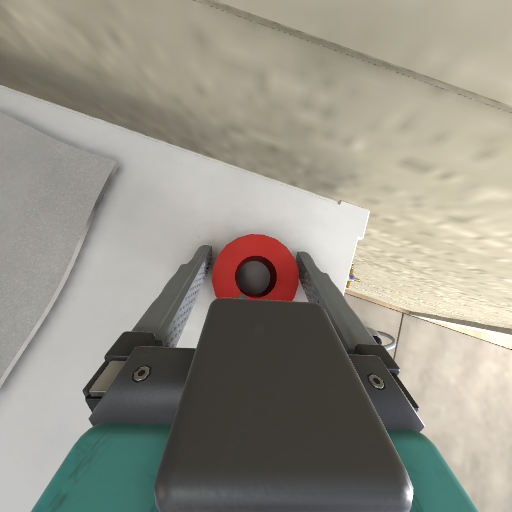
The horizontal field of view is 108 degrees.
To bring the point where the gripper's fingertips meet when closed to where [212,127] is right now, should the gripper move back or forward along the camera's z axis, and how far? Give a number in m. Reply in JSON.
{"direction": "forward", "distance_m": 0.079}

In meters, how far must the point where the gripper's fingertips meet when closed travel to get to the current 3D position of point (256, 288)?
0.031

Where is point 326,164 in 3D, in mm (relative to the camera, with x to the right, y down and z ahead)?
(94, -122, 245)

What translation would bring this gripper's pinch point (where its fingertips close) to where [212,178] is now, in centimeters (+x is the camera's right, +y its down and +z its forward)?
(-4.3, -8.0, 1.9)

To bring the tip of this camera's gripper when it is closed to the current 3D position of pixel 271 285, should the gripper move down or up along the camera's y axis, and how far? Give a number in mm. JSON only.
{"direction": "down", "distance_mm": 24}

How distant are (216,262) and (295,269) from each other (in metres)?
0.060

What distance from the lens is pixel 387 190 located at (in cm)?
25.5

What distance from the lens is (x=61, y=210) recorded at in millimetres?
169

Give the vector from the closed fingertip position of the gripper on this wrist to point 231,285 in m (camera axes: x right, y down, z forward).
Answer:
(-0.017, 0.021, -0.032)

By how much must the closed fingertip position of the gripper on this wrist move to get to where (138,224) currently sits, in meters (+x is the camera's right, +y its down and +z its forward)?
(-0.112, -0.031, 0.008)

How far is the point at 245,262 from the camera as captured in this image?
0.561 ft

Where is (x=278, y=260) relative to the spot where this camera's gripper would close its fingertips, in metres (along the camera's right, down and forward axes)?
(0.019, 0.003, -0.027)

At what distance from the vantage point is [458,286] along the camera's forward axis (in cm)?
52.3

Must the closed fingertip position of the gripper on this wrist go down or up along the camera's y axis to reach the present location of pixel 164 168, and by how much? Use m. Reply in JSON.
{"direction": "up", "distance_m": 0.089}

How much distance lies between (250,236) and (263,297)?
0.047 m

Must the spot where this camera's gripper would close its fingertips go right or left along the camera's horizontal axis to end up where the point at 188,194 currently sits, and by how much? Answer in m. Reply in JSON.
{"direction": "left", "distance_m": 0.066}

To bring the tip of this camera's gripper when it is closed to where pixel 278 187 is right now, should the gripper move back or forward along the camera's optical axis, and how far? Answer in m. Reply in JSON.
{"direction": "forward", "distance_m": 0.022}

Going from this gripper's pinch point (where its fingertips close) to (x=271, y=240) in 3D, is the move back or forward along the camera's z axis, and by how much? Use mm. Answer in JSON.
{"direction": "back", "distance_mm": 26}

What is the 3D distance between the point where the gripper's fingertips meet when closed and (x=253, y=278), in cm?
2.2

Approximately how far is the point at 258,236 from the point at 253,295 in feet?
0.169
